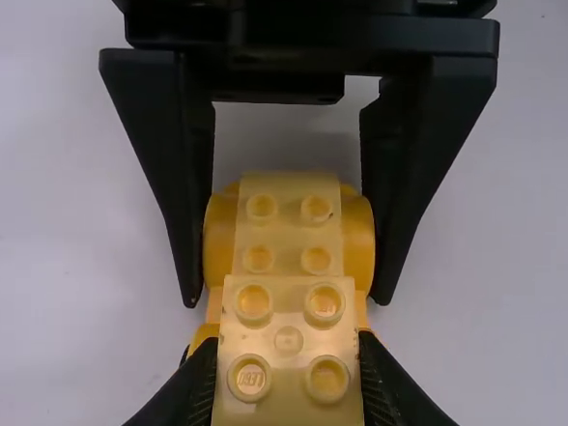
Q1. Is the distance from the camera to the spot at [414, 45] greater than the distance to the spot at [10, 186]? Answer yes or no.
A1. No

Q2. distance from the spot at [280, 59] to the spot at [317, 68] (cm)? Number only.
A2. 1.2

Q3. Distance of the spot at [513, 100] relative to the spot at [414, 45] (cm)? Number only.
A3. 13.6

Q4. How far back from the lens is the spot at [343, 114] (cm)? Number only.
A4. 18.8

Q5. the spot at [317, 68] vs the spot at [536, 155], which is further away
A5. spot at [536, 155]

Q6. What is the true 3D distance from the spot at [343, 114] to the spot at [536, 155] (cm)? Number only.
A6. 9.3

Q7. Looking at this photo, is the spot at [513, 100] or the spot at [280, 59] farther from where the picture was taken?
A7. spot at [513, 100]

